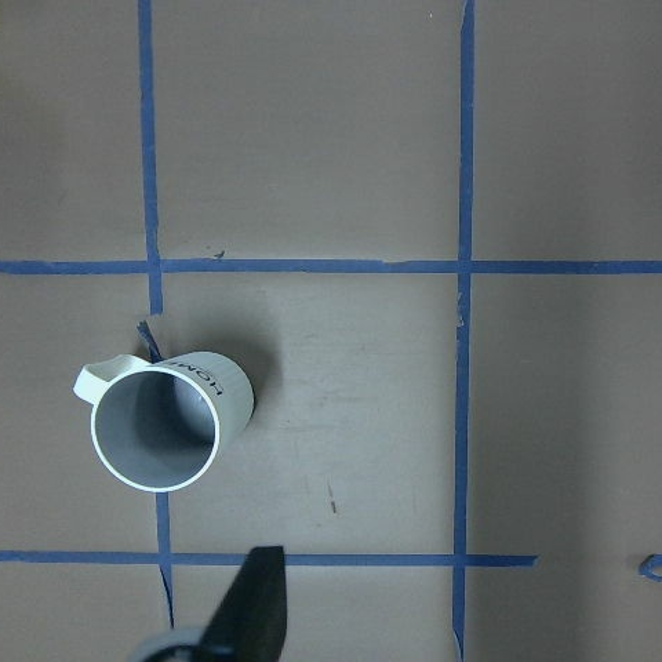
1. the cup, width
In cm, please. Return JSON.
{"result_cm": 10.6}
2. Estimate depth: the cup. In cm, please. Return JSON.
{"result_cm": 50.1}
